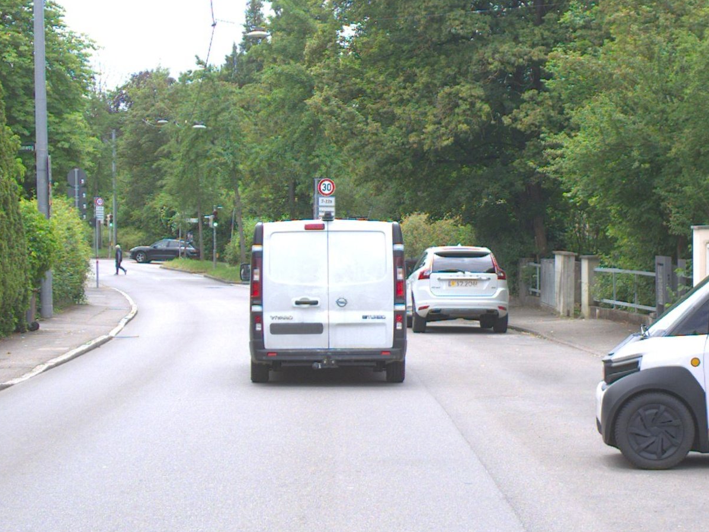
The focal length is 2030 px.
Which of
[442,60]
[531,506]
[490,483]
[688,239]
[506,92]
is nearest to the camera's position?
[531,506]

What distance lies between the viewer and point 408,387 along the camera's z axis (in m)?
23.5

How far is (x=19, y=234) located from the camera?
3634cm

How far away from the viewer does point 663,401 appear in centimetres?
1426

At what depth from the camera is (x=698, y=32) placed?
34.6 metres

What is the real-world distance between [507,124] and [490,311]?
13.3 metres

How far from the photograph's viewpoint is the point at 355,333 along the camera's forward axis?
75.4 ft

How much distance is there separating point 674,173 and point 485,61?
13398 millimetres

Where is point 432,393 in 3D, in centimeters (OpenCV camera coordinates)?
(86, 140, 2247)

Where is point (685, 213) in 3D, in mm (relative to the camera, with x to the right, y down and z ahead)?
(6078, -959, 37352)

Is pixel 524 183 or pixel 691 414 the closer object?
pixel 691 414

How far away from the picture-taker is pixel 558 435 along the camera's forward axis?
1724 cm

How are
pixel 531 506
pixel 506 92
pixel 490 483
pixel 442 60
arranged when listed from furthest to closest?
pixel 442 60, pixel 506 92, pixel 490 483, pixel 531 506

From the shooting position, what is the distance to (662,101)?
3620 cm

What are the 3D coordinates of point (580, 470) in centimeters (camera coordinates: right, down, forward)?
(161, 145, 1449)

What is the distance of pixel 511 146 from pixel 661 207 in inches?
636

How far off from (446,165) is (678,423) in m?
38.2

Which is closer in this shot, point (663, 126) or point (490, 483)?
point (490, 483)

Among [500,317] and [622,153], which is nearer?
[622,153]

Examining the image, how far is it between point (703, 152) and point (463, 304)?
256 inches

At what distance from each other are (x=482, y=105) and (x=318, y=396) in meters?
27.1

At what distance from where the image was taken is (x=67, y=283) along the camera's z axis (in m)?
47.5

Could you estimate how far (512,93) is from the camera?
163 feet
